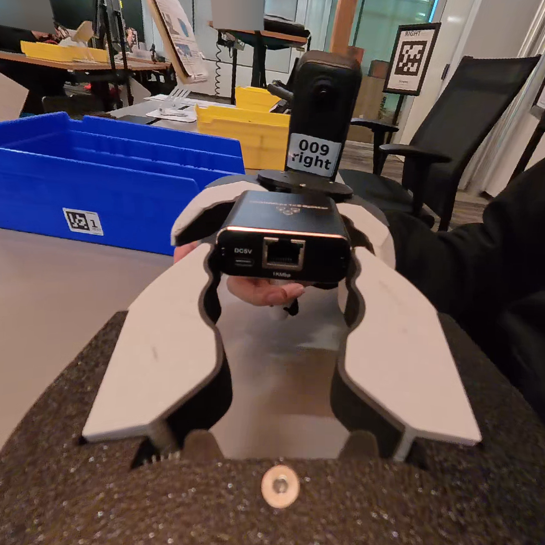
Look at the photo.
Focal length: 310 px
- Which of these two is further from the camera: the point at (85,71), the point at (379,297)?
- the point at (85,71)
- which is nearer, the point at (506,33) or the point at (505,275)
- the point at (505,275)
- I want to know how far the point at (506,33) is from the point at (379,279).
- 14.5 ft
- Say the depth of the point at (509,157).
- 10.2 ft
